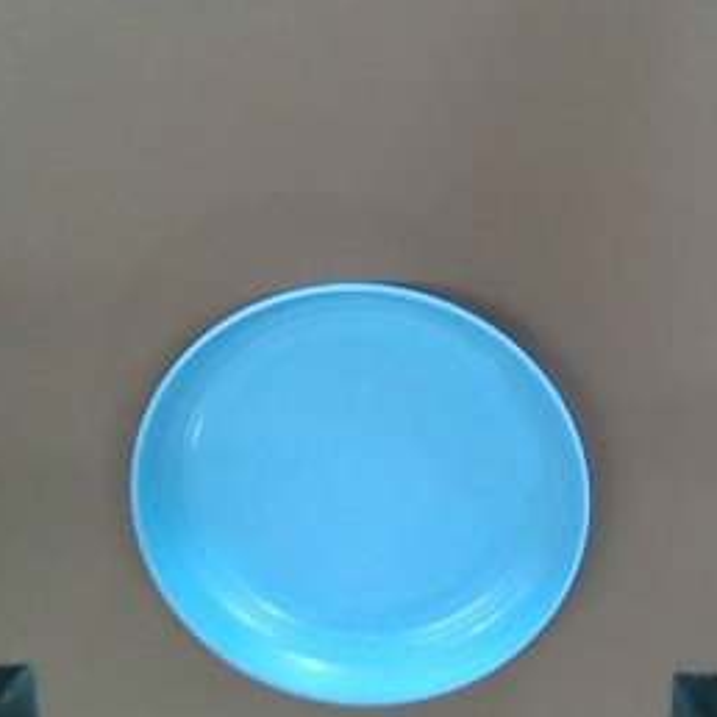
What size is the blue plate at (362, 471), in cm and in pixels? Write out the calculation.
True span ≈ 20.0 cm
Opposite edges: (132, 494), (587, 494)
Apparent span = 587 - 132 = 455 px
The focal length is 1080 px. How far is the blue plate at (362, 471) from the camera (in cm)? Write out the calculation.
Depth = focal length · true span / apparent span = 1080 · 20.0 / 455 = 47.5 cm
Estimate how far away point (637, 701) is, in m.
0.510
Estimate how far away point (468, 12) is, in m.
0.430
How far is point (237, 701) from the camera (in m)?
0.519
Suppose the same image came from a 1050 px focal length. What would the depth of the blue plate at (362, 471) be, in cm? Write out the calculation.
Depth = focal length · true span / apparent span = 1050 · 20.0 / 455 = 46.2 cm
